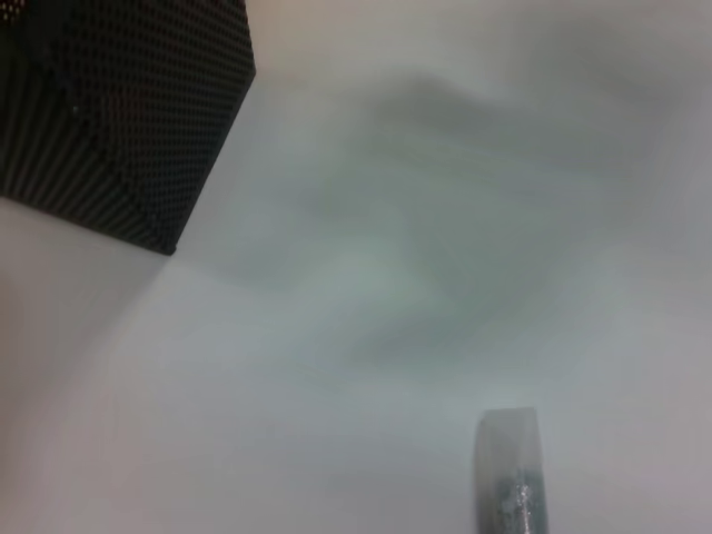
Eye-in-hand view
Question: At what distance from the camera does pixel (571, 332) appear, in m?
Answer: That's 0.208 meters.

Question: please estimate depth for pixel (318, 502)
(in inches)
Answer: About 7.6 inches from the camera.

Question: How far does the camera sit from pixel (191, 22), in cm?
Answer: It's about 16.5 centimeters away.

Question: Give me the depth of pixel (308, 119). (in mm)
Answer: The camera is 229 millimeters from pixel (308, 119).

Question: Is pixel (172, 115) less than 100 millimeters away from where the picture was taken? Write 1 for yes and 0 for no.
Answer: 0

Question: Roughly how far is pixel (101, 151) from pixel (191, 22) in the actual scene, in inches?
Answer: About 1.7 inches apart.

